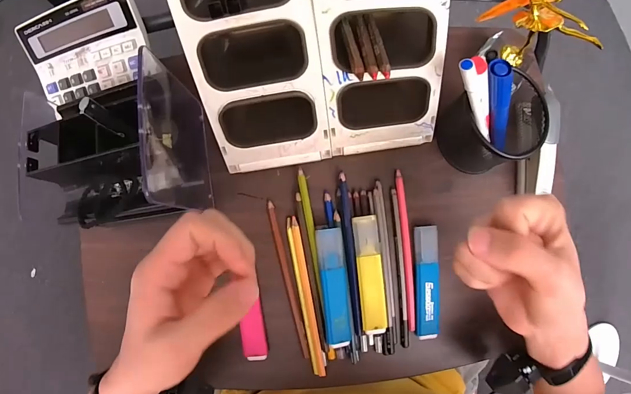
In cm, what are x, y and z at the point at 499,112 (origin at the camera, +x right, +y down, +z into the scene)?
(16.8, -7.3, 28.8)

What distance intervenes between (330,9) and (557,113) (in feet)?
0.892

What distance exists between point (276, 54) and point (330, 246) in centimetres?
18.5

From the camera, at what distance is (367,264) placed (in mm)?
343

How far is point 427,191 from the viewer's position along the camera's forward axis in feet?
1.216

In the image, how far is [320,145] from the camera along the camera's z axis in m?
0.343

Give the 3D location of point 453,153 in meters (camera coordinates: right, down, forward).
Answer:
(0.151, -0.045, 0.369)

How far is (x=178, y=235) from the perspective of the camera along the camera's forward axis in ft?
0.647

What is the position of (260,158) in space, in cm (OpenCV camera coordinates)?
(-5.4, -3.8, 34.7)

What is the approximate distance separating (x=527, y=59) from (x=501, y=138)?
0.416 feet

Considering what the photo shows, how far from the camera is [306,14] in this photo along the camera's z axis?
0.238m

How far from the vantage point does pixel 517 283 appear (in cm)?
20.1

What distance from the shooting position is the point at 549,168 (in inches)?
12.83

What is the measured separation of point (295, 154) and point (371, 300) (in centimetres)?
16.1

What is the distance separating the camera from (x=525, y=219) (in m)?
0.192

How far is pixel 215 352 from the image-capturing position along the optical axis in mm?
354

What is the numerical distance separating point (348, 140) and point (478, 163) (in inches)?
5.94
